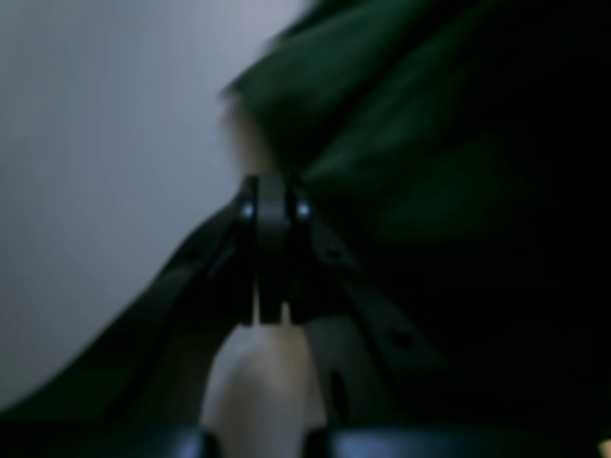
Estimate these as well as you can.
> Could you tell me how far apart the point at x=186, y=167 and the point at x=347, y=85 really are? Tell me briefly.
Close to 8.7 centimeters.
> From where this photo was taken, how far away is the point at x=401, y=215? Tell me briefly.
14.9 centimeters from the camera.
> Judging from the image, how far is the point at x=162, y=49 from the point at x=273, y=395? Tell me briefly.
About 18.5 centimeters, straight-line.
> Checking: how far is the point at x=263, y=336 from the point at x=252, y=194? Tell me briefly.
Straight line: 8.5 centimeters.
